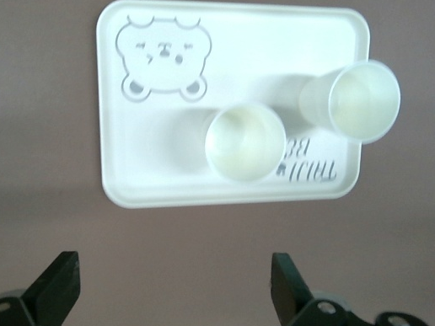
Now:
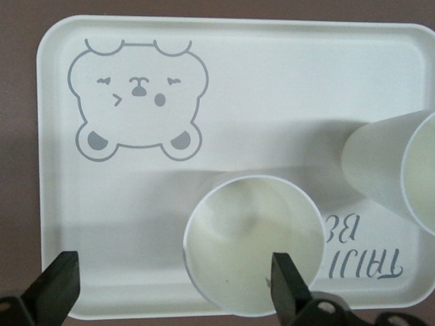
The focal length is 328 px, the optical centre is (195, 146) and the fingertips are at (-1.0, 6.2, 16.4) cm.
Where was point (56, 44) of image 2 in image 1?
[108, 19]
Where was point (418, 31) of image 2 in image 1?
[350, 14]
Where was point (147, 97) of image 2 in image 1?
[170, 57]
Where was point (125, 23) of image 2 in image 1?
[155, 4]
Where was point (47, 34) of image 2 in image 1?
[103, 12]
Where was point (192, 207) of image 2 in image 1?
[200, 133]
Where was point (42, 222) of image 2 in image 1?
[102, 142]
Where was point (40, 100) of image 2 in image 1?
[99, 59]
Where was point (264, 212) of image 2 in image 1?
[248, 135]
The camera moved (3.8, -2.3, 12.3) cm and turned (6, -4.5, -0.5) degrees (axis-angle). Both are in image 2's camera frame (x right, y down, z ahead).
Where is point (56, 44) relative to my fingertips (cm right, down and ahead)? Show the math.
In image 1: (108, 19)
Lens distortion: small
Without the rotation = (108, 19) rotated by (-6, 4.5, 0.5) degrees = (138, 58)
Disparity in x = 138 - 56 = 82 px
Pixels from centre = 138 - 195 = -57 px
Depth = (focal length * move right - pixels from centre * move ahead) / disparity = (328 * 3.8 - (-57) * 12.3) / 82 = (1246.4 - (-701.1)) / 82 = 1947.5 / 82 = 23.8 cm
Right of the camera ~ -10.2 cm
Down from the camera ~ -7.5 cm
Offset = (right, down, depth) - fingertips = (-10.2, -7.5, 23.8) - (-1.0, 6.2, 16.4) = (-9.2, -13.7, 7.4) cm
Between the fingers? no
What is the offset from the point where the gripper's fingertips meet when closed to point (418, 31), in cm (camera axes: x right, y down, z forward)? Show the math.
In image 1: (350, 14)
Lens distortion: small
Without the rotation = (350, 14) rotated by (-6, 4.5, 0.5) degrees = (377, 49)
Disparity in x = 377 - 418 = -41 px
Pixels from centre = 377 - 195 = 182 px
Depth = (focal length * move right - pixels from centre * move ahead) / disparity = (328 * 3.8 - 182 * 12.3) / (-41) = (1246.4 - 2238.6) / (-41) = -992.2 / (-41) = 24.2 cm
Right of the camera ~ 16.7 cm
Down from the camera ~ -8.6 cm
Offset = (right, down, depth) - fingertips = (16.7, -8.6, 24.2) - (-1.0, 6.2, 16.4) = (17.7, -14.8, 7.8) cm
Between the fingers? no
